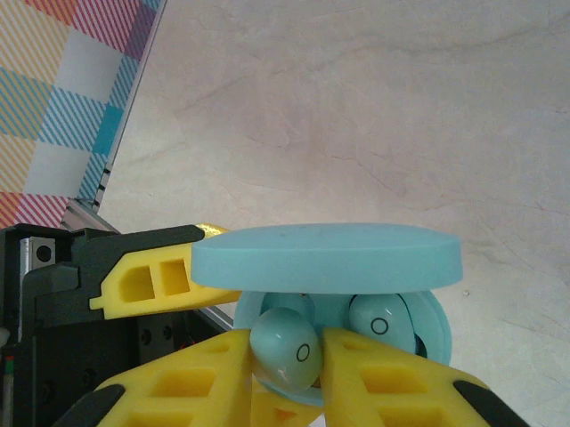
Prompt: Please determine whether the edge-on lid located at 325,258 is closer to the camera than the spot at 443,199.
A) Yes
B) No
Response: A)

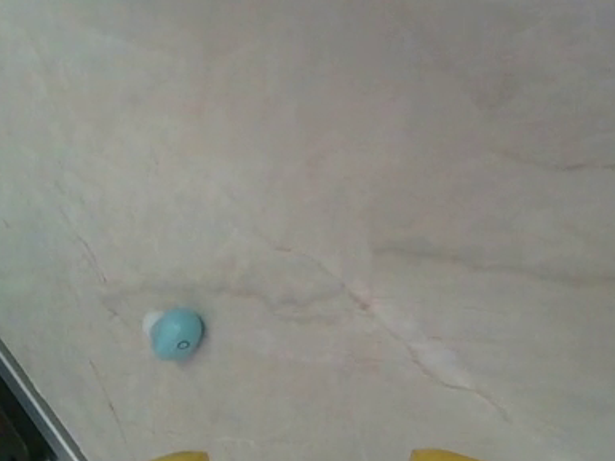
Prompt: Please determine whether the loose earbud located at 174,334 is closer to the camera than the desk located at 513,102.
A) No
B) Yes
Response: A)

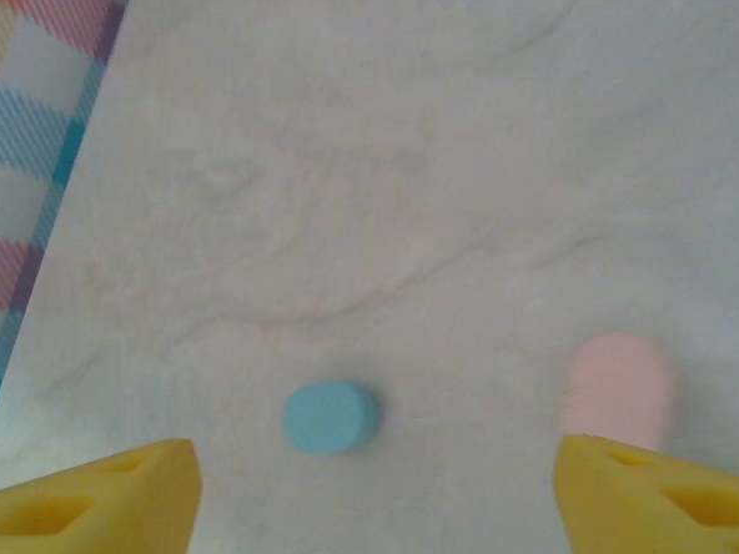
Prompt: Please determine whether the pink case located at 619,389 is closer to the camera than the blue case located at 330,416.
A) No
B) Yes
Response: B)

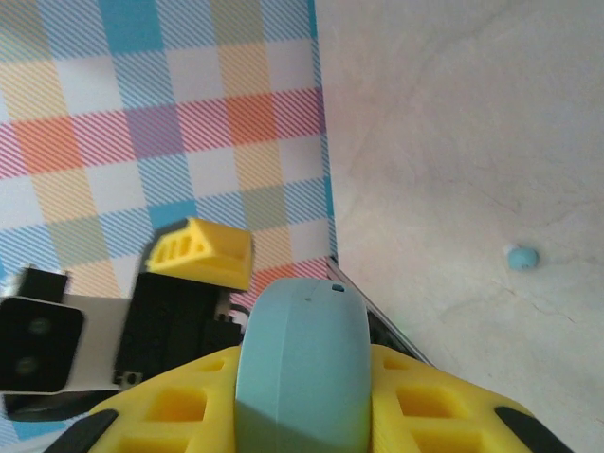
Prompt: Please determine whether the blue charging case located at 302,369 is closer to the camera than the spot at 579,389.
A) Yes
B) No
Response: A)

